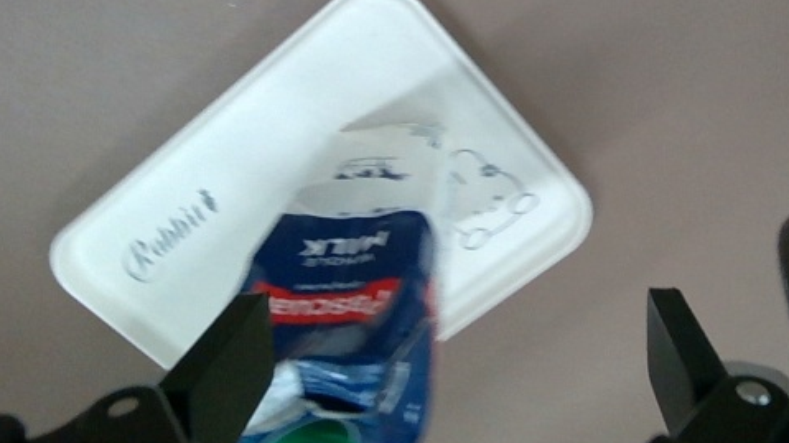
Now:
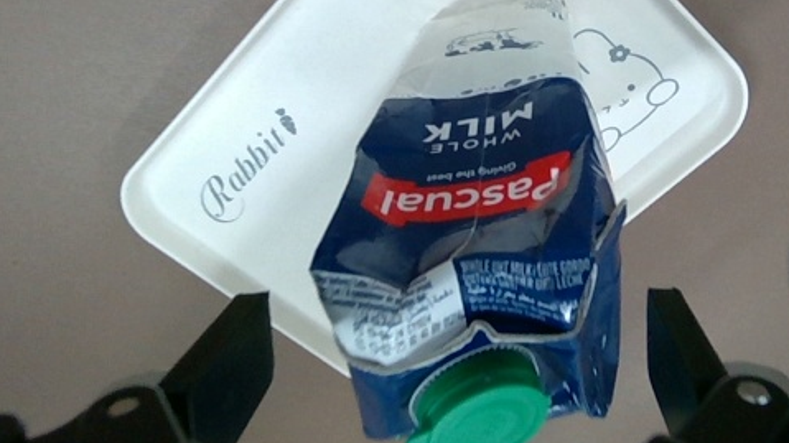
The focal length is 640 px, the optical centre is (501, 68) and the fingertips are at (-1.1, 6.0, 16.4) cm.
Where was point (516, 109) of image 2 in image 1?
[374, 235]
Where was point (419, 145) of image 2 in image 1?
[296, 257]
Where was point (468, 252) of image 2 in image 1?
[309, 351]
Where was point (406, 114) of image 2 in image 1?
[293, 228]
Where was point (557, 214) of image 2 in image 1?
[377, 327]
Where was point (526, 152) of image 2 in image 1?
[372, 273]
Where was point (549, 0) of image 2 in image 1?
[432, 126]
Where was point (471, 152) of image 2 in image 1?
[334, 268]
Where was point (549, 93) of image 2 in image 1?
[402, 223]
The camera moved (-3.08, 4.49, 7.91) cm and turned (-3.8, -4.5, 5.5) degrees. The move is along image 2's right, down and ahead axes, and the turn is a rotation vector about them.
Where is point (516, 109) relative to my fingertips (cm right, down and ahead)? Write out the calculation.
Same point in image 1: (374, 235)
Lens distortion: small
Corrected for the turn = (374, 235) rotated by (3.8, 4.5, -5.5) degrees = (441, 197)
Shift in y = 197 − 109 = 88 px
Pixels from centre = 197 − 68 = 129 px
Depth = (focal length × move down − pixels from centre × move ahead) ÷ shift = (640 × 4.49 − 129 × 7.91) ÷ 88 = (2873.6 − 1020.39) ÷ 88 = 1853.21 ÷ 88 = 21.1 cm
Right of the camera = (x − centre x) × depth ÷ focal length = (516 − 501) × 21.1 ÷ 640 = 0.5 cm
Down from the camera = (y − centre y) × depth ÷ focal length = (109 − 68) × 21.1 ÷ 640 = 1.4 cm
Offset = (right, down, depth) − fingertips = (0.5, 1.4, 21.1) − (-1.1, 6.0, 16.4) = (1.6, -4.6, 4.7) cm
Would the fingertips close on that exact spot? no
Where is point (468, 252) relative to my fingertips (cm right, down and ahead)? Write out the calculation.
Same point in image 1: (309, 351)
Lens distortion: small
Corrected for the turn = (309, 351) rotated by (3.8, 4.5, -5.5) degrees = (391, 311)
Shift in x = 391 − 468 = -77 px
Pixels from centre = 391 − 501 = -110 px
Depth = (focal length × move right − pixels from centre × move ahead) ÷ shift = (640 × (-3.08) − (-110) × 7.91) ÷ (-77) = (-1971.2 − (-870.1)) ÷ (-77) = -1101.1 ÷ (-77) = 14.3 cm
Right of the camera = (x − centre x) × depth ÷ focal length = (468 − 501) × 14.3 ÷ 640 = -0.7 cm
Down from the camera = (y − centre y) × depth ÷ focal length = (252 − 68) × 14.3 ÷ 640 = 4.1 cm
Offset = (right, down, depth) − fingertips = (-0.7, 4.1, 14.3) − (-1.1, 6.0, 16.4) = (0.4, -1.9, -2.1) cm
Would the fingertips close on that exact spot? no
